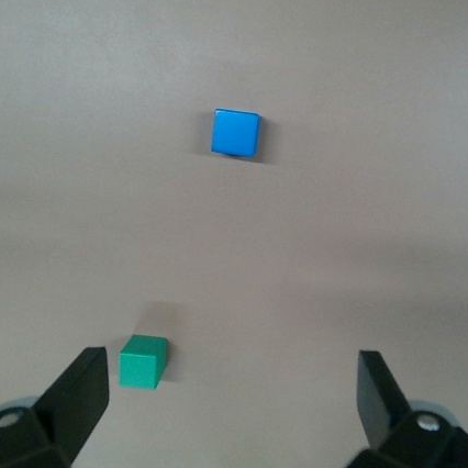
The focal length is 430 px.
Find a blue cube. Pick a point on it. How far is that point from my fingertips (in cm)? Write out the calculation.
Where the fingertips would meet: at (237, 360), depth ≈ 16.4 cm
Blue cube: at (236, 132), depth ≈ 48.9 cm
Forward = object depth - fingertip depth = 48.9 - 16.4 = 32.5 cm
Right of the fingertips ≈ -2.2 cm
Down from the fingertips ≈ -14.4 cm
Total distance = √(forward² + right² + down²) = √(32.5² + (-2.2)² + (-14.4)²) = 35.6 cm
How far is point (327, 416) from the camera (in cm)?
60.1
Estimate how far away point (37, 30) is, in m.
0.519
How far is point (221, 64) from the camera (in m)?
0.520
